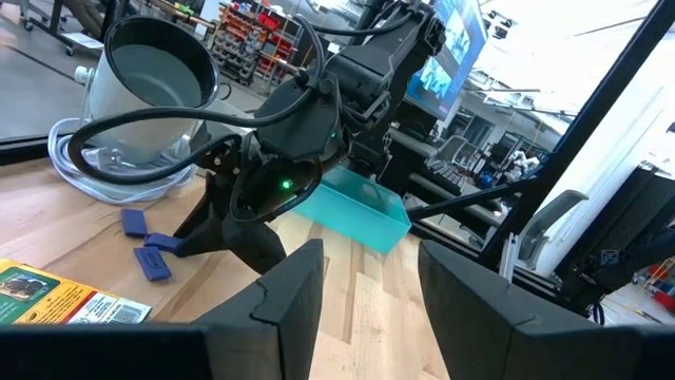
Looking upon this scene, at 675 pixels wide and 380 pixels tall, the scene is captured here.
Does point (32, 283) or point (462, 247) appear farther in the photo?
point (462, 247)

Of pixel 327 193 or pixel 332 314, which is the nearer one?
pixel 332 314

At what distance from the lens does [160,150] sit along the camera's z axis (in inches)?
16.30

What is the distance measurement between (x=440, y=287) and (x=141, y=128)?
38.6cm

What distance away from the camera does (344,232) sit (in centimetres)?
57.6

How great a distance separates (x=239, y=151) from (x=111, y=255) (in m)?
0.141

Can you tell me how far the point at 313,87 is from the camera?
0.840ft

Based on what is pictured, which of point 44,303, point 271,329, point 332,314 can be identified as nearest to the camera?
point 271,329

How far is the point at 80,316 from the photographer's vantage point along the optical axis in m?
0.222

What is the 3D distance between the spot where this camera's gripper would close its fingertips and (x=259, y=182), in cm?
18.7

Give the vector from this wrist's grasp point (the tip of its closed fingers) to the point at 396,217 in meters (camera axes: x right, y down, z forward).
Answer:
(0.096, 0.028, 0.544)

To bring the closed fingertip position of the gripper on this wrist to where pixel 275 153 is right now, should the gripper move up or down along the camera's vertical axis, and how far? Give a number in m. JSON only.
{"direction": "up", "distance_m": 0.049}

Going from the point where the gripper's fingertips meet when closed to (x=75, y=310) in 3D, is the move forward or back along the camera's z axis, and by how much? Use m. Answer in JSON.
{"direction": "forward", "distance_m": 0.114}

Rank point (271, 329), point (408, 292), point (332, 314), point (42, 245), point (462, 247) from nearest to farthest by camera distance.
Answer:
point (271, 329), point (42, 245), point (332, 314), point (408, 292), point (462, 247)

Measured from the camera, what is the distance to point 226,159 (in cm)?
29.2

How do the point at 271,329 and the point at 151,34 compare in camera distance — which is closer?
the point at 271,329

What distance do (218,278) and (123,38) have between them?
0.891 ft

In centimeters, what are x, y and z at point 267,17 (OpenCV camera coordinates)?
(-70.0, -167.6, 324.4)

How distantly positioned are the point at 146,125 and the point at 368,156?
459 mm

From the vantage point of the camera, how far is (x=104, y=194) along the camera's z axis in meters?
0.353

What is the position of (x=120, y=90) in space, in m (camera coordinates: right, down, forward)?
(-0.218, -0.102, 0.336)

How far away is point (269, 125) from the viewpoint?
10.18 inches

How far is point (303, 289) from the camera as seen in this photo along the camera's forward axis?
7.5 cm

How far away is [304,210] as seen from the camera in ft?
1.884

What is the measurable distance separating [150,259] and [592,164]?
357.7cm

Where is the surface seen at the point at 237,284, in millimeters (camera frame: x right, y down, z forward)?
(-97, 86, 321)

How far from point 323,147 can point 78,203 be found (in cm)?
25.9
